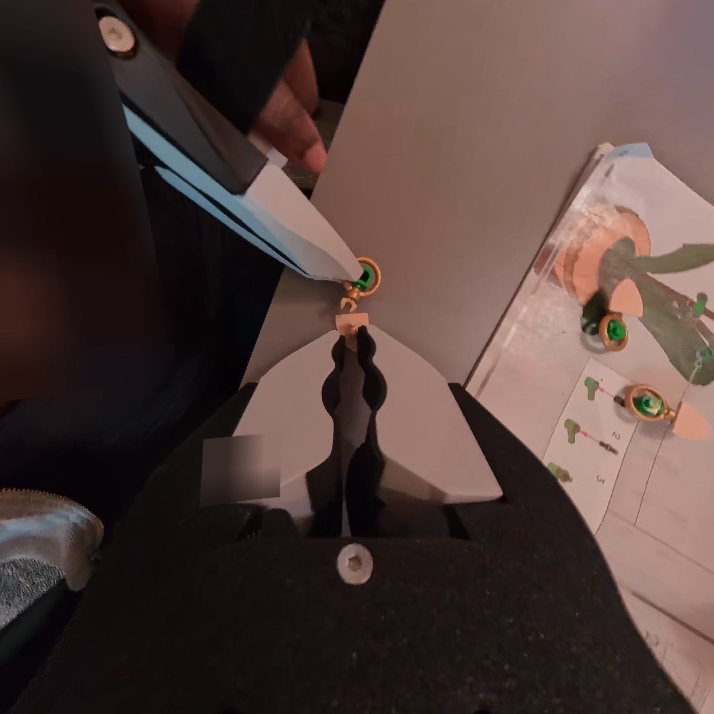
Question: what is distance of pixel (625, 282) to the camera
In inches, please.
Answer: roughly 5.8 in

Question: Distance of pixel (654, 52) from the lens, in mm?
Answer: roughly 173 mm

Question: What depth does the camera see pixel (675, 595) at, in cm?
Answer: roughly 14.2 cm

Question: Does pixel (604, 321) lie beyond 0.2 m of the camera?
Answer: no

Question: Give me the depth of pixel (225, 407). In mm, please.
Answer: roughly 85 mm

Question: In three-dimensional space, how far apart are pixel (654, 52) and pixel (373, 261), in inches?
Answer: roughly 8.2 in

